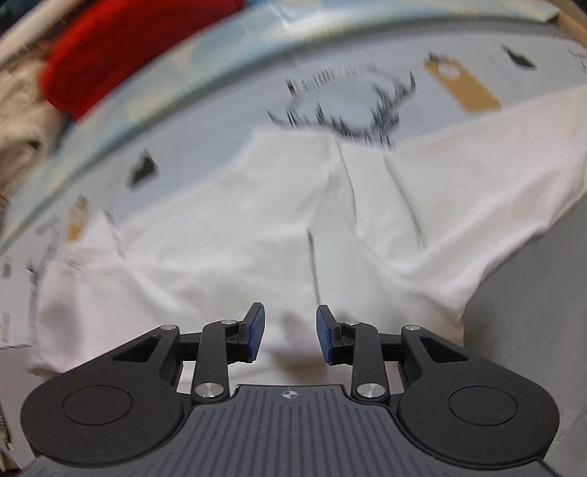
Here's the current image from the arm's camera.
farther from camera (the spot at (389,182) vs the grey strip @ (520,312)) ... the spot at (389,182)
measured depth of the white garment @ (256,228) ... 25.1 cm
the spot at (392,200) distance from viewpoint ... 22.1 cm
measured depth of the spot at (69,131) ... 55.9 cm
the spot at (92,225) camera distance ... 34.2 cm
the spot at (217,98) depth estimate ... 35.5 cm
